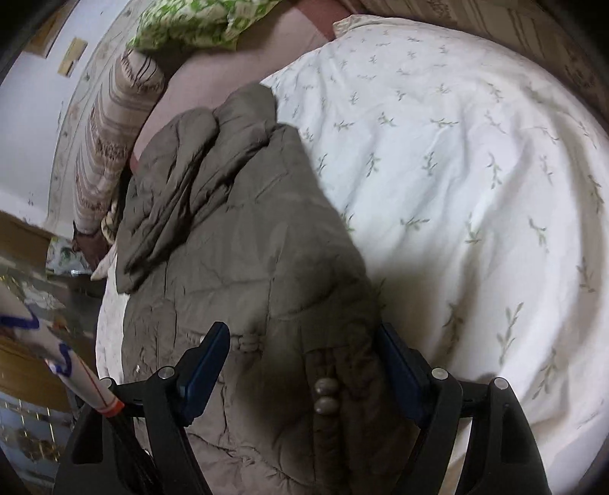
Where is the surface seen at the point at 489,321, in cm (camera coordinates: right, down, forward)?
(8.1, 2.5, 7.4)

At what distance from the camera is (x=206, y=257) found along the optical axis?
0.212 meters

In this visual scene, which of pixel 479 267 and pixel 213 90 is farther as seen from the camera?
pixel 213 90

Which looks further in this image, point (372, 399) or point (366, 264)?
point (366, 264)

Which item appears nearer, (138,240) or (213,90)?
(138,240)

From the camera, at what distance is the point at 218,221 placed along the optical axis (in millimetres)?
225

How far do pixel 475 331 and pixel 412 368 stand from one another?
0.126 ft

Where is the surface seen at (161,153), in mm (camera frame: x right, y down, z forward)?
(-195, -153, 260)

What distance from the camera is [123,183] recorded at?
0.677 metres

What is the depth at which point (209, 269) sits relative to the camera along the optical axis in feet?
0.658

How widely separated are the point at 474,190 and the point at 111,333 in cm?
93.2

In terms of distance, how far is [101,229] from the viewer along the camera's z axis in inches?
27.16

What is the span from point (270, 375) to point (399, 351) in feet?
0.225

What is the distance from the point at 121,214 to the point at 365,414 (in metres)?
1.041

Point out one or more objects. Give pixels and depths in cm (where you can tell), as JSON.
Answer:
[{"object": "green cloth", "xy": [198, 19]}, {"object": "striped pillow", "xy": [110, 140]}, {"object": "bedspread", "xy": [475, 171], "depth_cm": 10.6}]

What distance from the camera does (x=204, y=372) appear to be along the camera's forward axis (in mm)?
77

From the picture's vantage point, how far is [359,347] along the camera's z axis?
0.096 metres

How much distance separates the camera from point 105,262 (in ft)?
2.421
